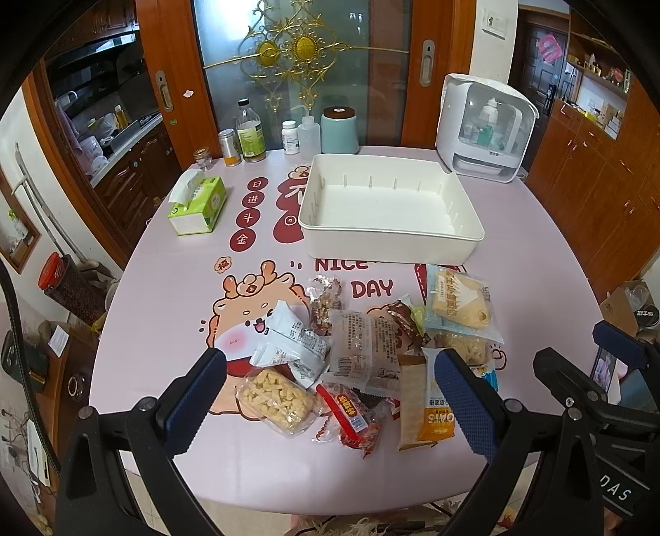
The camera's distance to the surface at (236,366) comes out to 0.343 m.
The surface at (324,186) is farther from the camera than the surface at (500,372) by 0.258 m.
The vector from the surface at (455,178) to the surface at (280,151) has a length of 0.526 m.
Relative to the camera, the surface at (455,178) sits at a depth of 0.470 m.
Seen from the camera, the surface at (280,151) lies at a depth of 0.717 m.
